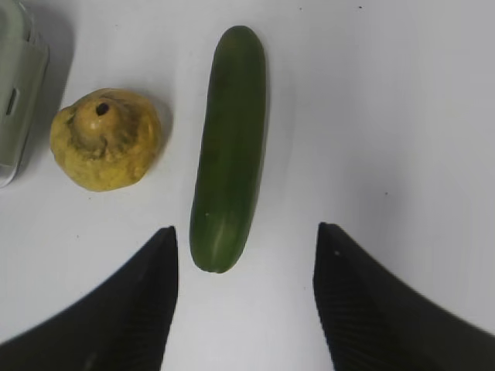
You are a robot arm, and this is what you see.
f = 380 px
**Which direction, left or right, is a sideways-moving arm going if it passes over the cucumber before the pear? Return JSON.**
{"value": "left"}

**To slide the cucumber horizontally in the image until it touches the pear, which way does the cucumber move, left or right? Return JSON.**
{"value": "left"}

